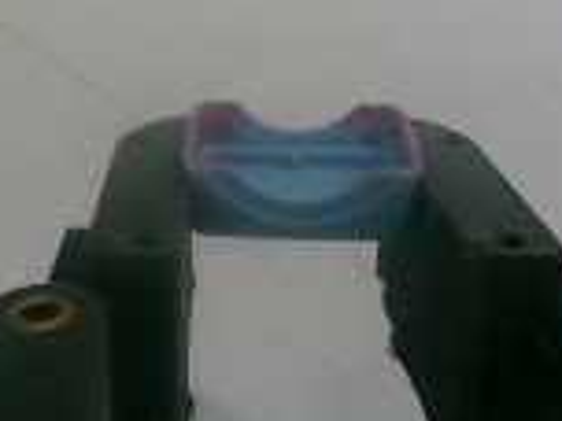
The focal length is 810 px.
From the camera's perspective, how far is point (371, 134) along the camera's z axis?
0.086 metres

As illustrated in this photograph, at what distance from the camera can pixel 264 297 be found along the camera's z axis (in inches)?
6.27

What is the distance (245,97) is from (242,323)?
6.2 cm

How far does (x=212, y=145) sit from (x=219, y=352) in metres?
0.076

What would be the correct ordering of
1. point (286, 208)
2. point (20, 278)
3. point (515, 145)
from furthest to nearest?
point (515, 145) > point (20, 278) > point (286, 208)

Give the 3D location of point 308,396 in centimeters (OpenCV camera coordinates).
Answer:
(0.5, 3.3, 14.8)

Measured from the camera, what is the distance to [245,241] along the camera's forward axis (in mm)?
167

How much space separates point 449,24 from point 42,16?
0.110m

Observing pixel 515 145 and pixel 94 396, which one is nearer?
pixel 94 396

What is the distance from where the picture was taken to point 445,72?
211 millimetres

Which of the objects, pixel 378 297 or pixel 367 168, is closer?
pixel 367 168

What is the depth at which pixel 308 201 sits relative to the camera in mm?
79

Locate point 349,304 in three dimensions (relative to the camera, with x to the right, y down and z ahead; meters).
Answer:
(0.013, 0.018, 0.162)

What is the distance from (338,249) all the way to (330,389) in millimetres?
31

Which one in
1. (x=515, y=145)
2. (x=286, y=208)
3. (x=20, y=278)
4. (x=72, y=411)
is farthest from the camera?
(x=515, y=145)

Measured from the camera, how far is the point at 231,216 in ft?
0.260

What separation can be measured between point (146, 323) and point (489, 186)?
0.035 meters

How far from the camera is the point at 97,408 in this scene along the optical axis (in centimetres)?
5.2

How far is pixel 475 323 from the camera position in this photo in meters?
0.069

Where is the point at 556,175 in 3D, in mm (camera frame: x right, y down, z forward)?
(64, -9, 194)

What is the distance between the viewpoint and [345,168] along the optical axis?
0.268ft

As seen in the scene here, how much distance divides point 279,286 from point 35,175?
5.7cm

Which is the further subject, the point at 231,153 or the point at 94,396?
the point at 231,153
